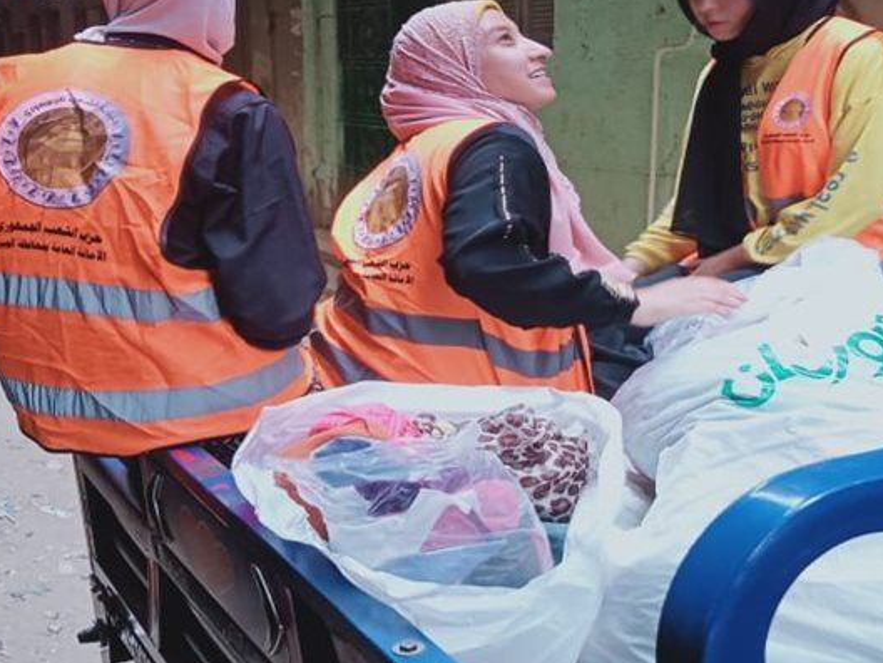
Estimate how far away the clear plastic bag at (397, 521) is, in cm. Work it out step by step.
Edges: (275, 483), (532, 502)
Physical size ≈ 28.1 cm
Size in the image = sqrt((532 - 275)^2 + (502 - 483)^2) = 258 px
Focal length ≈ 1060 px
Distance = focal length * physical size / size in the image = 1060 * 28.1 / 258 = 115.4 cm
